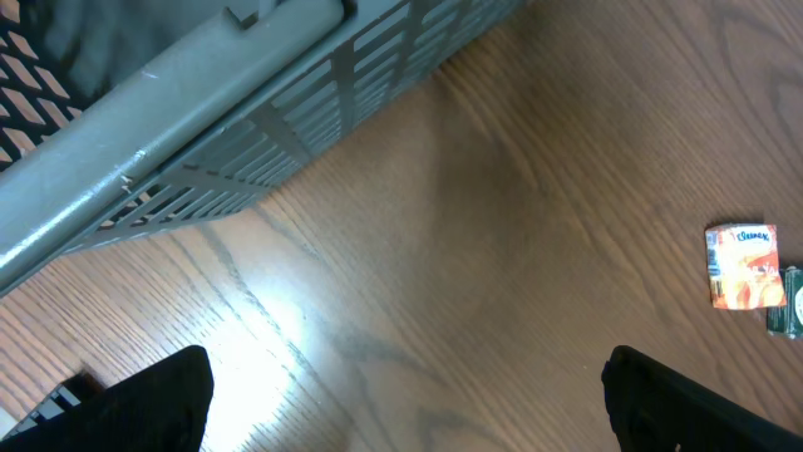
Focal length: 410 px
**Tell me the sideways offset of the green packet near column 784, row 325 relative to the end effector. (in cm) Reply in plain English.**
Roughly 35 centimetres right for the green packet near column 784, row 325.

**Follow the gripper's pointing line: does it get within 4.5 centimetres of the grey basket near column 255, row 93?**
Nope

**Please say whether the orange packet near column 743, row 244 lies to the right of the robot's hand.**
Yep

**How far does the camera sit from the orange packet near column 743, row 244, in cm? Reply in plain English.**
The depth is 35 centimetres.

